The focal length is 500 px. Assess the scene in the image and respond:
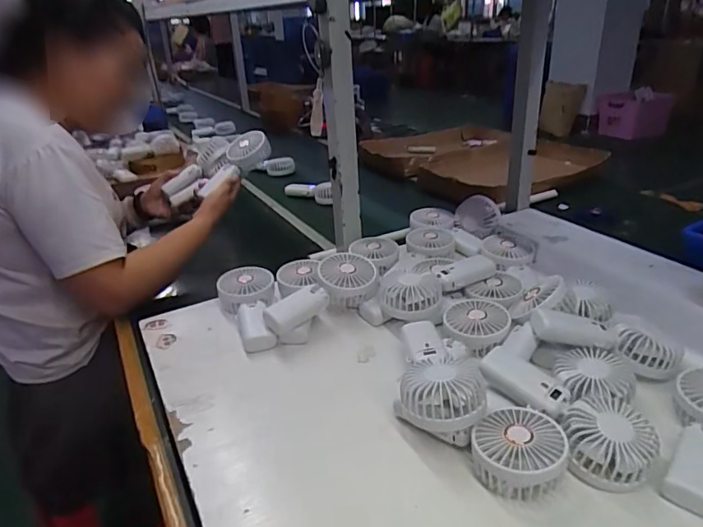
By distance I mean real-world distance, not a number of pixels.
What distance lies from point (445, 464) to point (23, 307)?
29.33 inches

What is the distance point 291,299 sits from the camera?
715 mm

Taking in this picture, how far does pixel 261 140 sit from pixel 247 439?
666 millimetres

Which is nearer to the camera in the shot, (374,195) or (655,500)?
(655,500)

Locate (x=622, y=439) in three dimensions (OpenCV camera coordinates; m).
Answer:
(0.256, 0.167, 0.478)

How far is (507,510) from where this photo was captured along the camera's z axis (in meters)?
0.465

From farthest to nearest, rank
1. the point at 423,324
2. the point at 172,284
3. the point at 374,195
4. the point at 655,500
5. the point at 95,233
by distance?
the point at 374,195 > the point at 172,284 > the point at 95,233 > the point at 423,324 > the point at 655,500

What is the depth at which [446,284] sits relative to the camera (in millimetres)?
742

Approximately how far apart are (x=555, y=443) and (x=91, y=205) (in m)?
0.746

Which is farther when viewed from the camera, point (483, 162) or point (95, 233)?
point (483, 162)

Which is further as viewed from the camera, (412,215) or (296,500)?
(412,215)

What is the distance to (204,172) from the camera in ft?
3.758

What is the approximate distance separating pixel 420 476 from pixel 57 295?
0.673m

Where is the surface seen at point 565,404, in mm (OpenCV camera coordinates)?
(220, 146, 519)

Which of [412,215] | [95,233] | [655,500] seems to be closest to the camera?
[655,500]

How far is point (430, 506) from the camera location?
0.474 meters

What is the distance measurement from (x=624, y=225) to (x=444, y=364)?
856 millimetres

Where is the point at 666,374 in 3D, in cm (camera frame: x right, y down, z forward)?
(37.5, 13.2, 59.9)

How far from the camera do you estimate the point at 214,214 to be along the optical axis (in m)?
0.972

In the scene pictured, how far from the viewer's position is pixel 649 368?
1.967ft

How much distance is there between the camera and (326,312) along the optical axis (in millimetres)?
755

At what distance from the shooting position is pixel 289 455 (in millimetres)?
536

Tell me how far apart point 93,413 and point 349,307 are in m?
0.567
